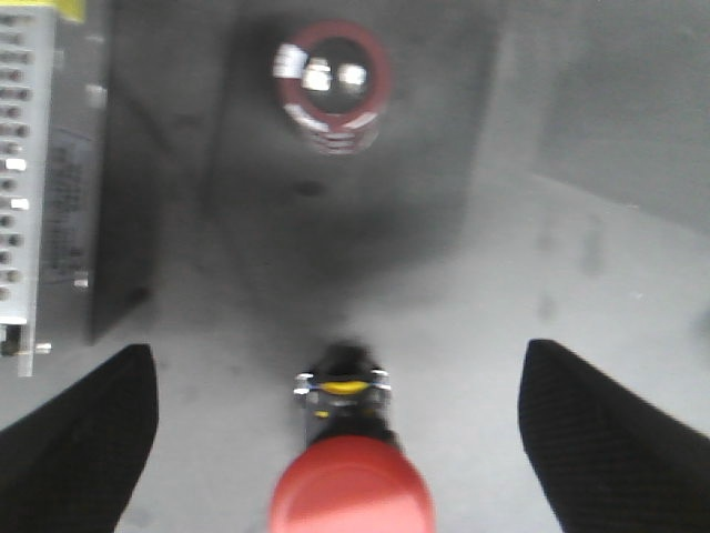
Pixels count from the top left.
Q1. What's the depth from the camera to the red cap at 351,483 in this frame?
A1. 5.0 inches

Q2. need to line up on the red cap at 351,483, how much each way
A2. 0.1 inches to the right, 1.0 inches down

